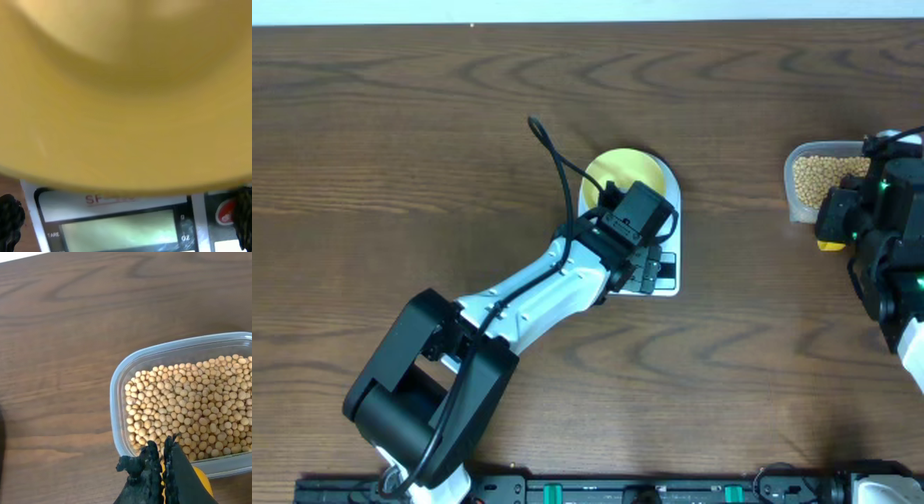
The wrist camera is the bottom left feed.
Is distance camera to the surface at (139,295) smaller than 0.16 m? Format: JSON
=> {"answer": false}
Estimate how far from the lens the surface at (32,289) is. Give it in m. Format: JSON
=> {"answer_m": 0.399}
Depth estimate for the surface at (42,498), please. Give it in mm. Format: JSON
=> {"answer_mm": 262}
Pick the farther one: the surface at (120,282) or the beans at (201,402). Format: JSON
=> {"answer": "surface at (120,282)"}
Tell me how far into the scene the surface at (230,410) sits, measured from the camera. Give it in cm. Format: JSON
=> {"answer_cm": 20.4}
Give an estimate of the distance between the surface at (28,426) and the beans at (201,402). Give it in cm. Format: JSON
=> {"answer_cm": 20.7}
